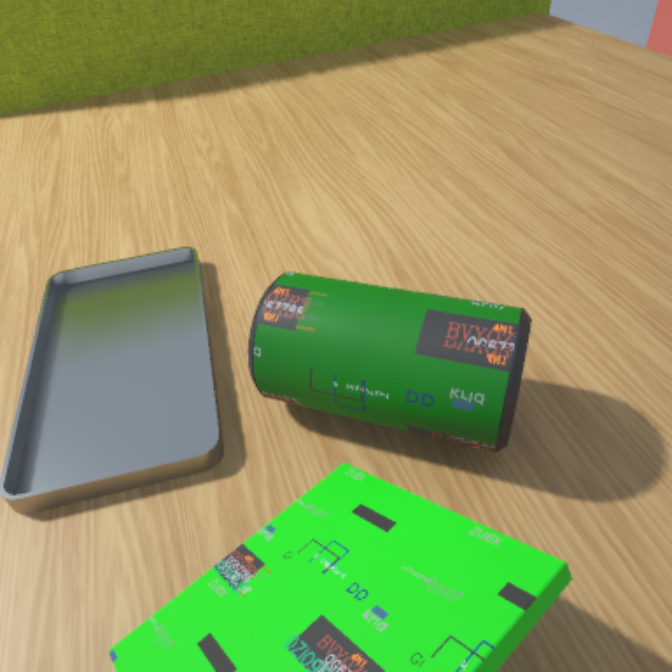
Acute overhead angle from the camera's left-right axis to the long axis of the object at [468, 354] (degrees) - 20°
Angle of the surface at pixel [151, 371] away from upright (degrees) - 90°
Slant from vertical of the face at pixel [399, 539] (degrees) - 63°
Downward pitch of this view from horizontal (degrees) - 42°
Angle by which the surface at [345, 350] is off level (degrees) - 47°
